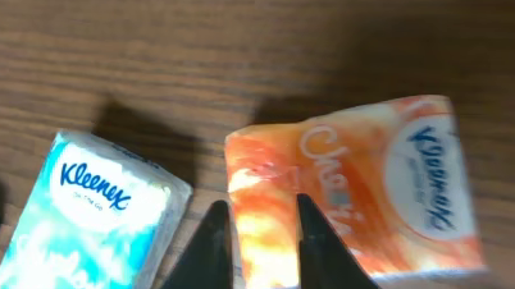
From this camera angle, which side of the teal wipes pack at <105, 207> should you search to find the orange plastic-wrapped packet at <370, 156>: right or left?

right

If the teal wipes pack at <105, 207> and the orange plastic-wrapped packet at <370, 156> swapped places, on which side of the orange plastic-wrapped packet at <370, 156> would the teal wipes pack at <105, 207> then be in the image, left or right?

right

